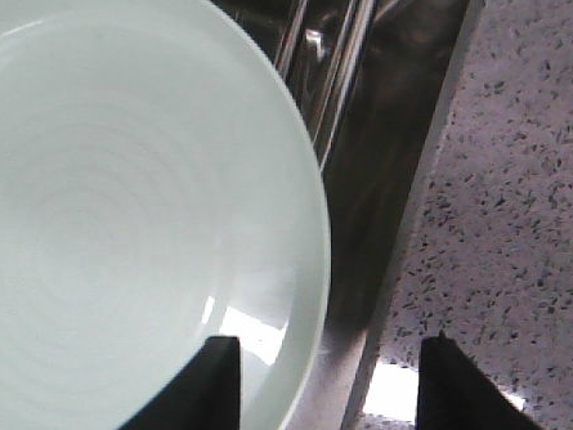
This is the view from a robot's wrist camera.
Operator: Could you tell me how far apart the point at (374, 30) and the point at (170, 25) really are in cm? Number only.
Robot: 6.6
Operator: What depth does the camera see the point at (447, 188) at in cm? Number only.
Robot: 18.8
Operator: Estimate depth: the point at (374, 30). In cm, please. Number only.
Robot: 21.3
Operator: Depth comparison between the point at (368, 403) and the point at (57, 59): which is farther?
Robot: point at (57, 59)
